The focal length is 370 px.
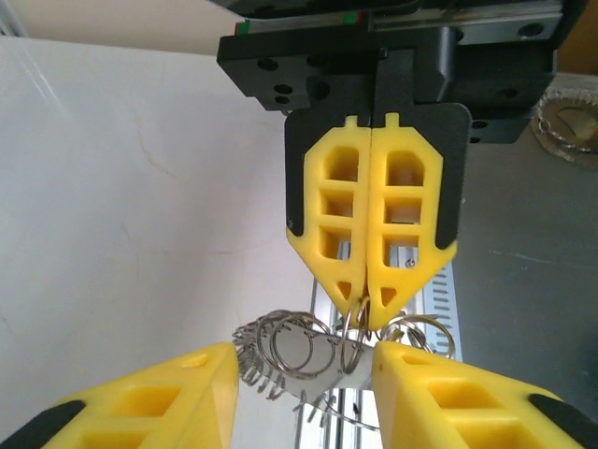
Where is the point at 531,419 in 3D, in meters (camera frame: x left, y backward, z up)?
(-0.037, -0.058, -0.031)

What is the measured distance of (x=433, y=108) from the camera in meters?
0.097

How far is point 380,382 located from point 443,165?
0.058 m

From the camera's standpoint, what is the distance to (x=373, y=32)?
0.101 metres

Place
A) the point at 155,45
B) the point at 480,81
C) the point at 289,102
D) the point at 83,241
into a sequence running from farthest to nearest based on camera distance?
the point at 155,45
the point at 83,241
the point at 289,102
the point at 480,81

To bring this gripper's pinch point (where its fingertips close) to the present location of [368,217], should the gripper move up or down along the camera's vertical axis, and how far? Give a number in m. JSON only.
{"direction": "up", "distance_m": 0.037}

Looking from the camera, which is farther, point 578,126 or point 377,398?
point 578,126

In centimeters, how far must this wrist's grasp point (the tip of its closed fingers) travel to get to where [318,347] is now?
2.2

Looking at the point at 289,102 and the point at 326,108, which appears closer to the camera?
the point at 326,108

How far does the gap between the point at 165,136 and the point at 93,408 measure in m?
0.581

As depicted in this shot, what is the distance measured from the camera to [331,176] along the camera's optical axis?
4.49 inches

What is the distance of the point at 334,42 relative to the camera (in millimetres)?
105

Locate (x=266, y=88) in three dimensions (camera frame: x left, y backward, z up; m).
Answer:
(0.012, -0.129, 0.048)

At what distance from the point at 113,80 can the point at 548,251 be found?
0.756 meters

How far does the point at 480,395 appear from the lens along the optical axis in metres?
0.068

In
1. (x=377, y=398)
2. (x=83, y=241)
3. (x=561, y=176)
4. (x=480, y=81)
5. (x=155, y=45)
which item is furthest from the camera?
(x=155, y=45)

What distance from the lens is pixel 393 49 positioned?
10.0cm

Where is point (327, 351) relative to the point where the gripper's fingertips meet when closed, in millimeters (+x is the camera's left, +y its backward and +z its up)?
(-7, -20, -4)

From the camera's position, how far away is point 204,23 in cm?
69.8

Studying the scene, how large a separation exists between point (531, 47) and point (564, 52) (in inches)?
39.41

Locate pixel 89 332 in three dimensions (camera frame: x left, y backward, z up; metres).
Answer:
(0.238, -0.412, -0.123)

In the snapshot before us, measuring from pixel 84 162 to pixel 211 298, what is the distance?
31.0 centimetres

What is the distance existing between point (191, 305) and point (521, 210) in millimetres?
471

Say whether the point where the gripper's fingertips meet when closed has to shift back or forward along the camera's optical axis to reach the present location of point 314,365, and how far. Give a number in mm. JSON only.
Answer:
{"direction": "forward", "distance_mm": 22}

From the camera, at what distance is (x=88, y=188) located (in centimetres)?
52.7

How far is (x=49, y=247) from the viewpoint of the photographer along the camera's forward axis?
47.2 cm
